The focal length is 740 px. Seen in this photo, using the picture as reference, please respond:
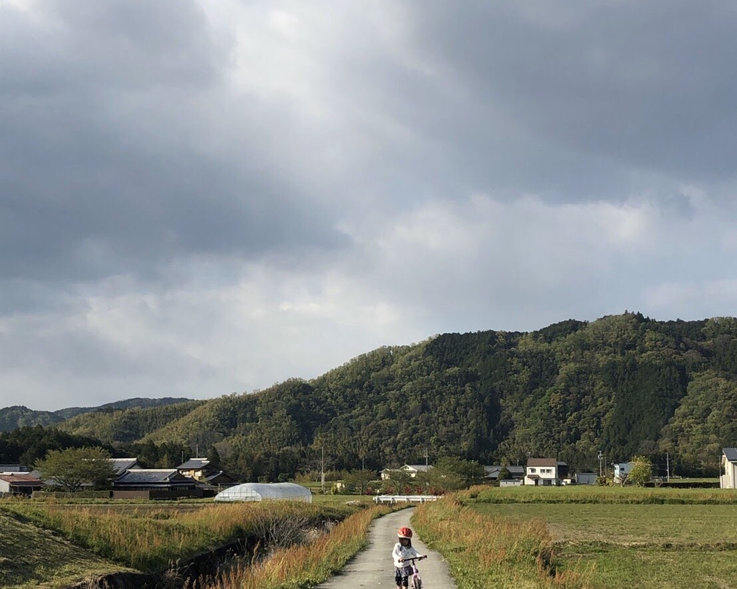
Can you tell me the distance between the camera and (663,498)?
250 feet

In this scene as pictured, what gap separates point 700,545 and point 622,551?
4982mm

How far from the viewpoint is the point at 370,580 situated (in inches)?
786

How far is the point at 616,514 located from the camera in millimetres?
56125

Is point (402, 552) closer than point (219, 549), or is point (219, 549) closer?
point (402, 552)

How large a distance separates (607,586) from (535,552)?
3.10m

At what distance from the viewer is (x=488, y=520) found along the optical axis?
36.4 metres

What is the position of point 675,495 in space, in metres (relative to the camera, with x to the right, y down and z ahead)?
(32.21, 21.11, 78.00)

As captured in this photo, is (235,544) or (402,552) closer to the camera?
(402,552)

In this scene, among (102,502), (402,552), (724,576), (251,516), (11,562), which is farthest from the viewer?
(102,502)

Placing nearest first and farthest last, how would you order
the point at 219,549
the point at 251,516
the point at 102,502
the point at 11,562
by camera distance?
the point at 11,562 → the point at 219,549 → the point at 251,516 → the point at 102,502

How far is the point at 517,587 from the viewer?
53.2ft

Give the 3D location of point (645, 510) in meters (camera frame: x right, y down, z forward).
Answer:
(23.59, 18.38, 63.31)

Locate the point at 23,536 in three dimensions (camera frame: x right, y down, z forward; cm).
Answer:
(-958, 672, 2066)

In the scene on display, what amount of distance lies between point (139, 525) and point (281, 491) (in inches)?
1954

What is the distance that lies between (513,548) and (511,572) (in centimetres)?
343

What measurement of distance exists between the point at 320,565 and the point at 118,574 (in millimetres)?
5631

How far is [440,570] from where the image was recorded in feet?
71.5

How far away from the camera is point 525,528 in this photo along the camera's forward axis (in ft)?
91.7

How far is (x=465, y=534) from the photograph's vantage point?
2778 centimetres

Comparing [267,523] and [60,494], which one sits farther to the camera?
[60,494]

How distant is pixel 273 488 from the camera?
246 feet

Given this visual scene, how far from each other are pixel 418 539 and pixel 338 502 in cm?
4392
